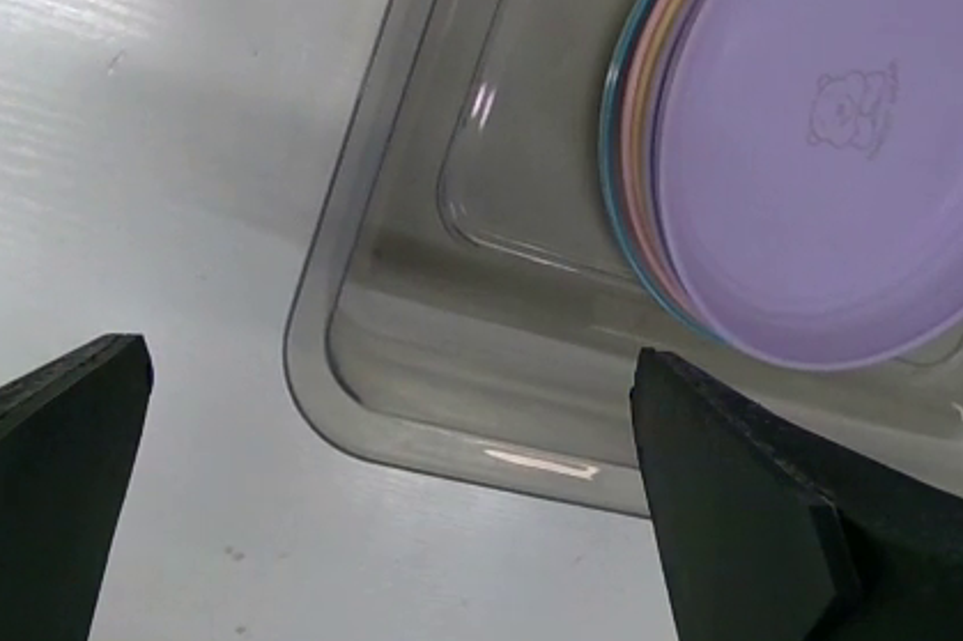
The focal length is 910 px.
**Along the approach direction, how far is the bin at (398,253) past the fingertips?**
15 cm

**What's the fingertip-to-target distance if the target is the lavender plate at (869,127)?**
28 cm

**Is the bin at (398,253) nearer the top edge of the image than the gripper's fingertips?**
yes

